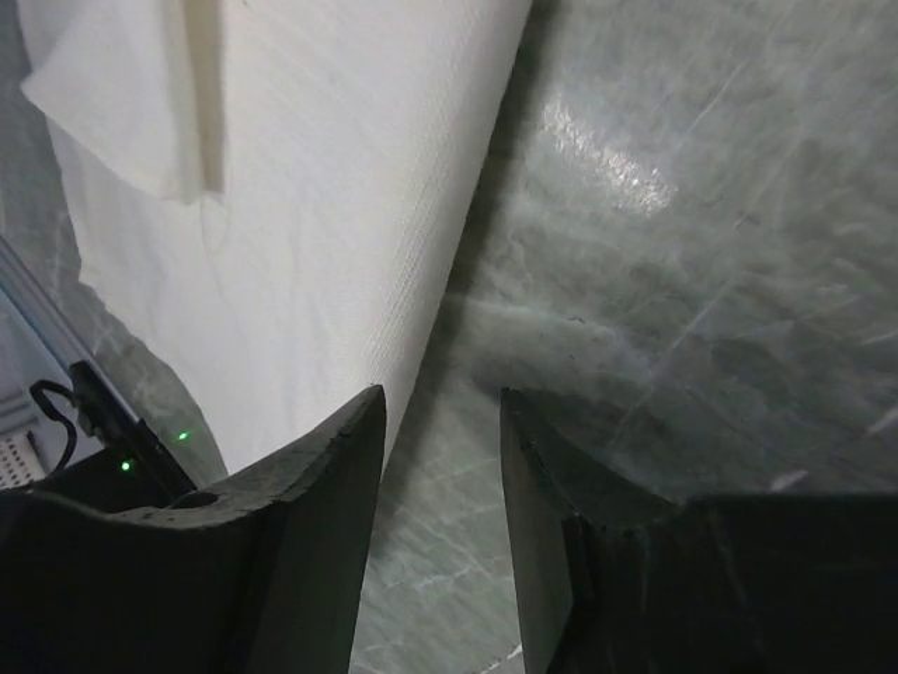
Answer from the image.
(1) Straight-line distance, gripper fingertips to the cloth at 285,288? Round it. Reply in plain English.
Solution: The gap from the gripper tips to the cloth at 285,288 is around 7 cm.
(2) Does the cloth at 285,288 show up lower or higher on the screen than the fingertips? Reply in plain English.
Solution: In the frame, the cloth at 285,288 appears higher than the fingertips.
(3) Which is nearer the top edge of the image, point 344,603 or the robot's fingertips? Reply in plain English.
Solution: The robot's fingertips are nearer the top of the image than point 344,603.
